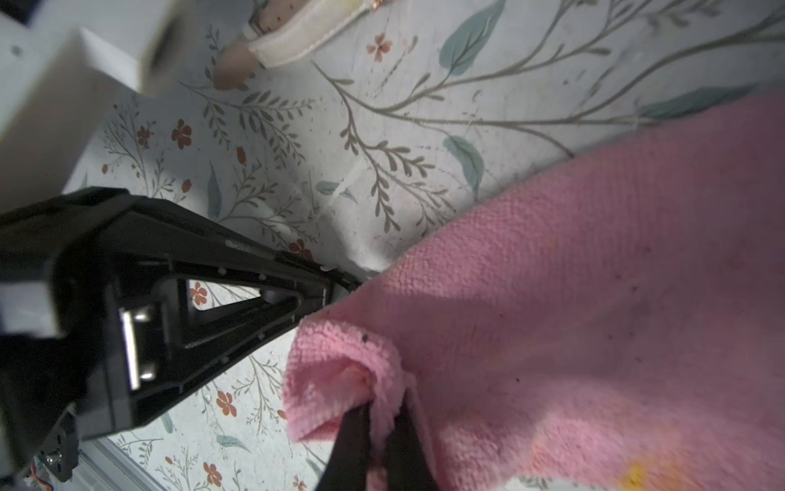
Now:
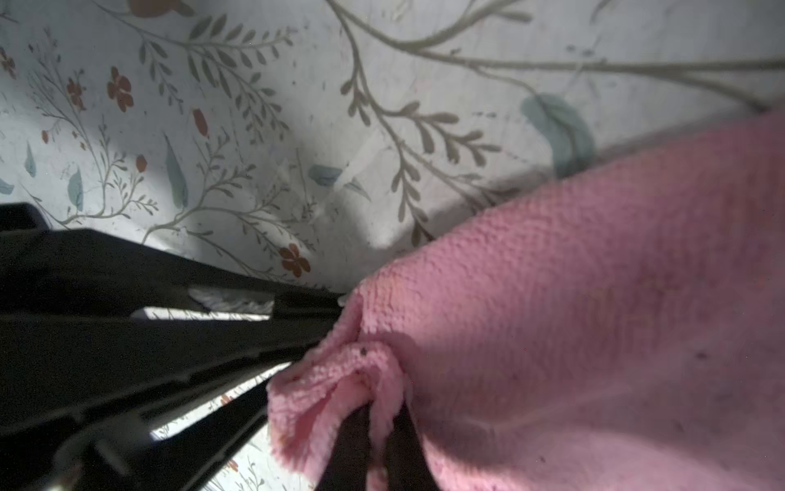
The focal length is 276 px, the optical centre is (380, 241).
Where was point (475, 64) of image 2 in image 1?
[417, 120]
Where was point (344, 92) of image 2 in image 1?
[342, 135]
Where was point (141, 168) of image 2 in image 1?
[185, 189]
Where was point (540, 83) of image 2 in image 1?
[452, 130]
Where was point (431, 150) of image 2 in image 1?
[395, 168]
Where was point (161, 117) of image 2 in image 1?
[211, 152]
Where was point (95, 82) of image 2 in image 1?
[163, 129]
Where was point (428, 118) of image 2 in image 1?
[392, 150]
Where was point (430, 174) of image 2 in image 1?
[395, 183]
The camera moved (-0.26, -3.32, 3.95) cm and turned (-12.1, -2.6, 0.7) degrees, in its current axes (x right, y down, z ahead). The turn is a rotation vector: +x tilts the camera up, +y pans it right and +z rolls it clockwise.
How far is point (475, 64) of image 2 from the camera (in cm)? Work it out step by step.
Same point in image 1: (417, 120)
Lens distortion: small, but non-square pixels can throw off triangulation
Estimated depth ≈ 6.8 cm
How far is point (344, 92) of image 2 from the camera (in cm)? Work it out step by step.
Same point in image 1: (342, 135)
Lens distortion: small, but non-square pixels can throw off triangulation
Estimated depth ≈ 8.3 cm
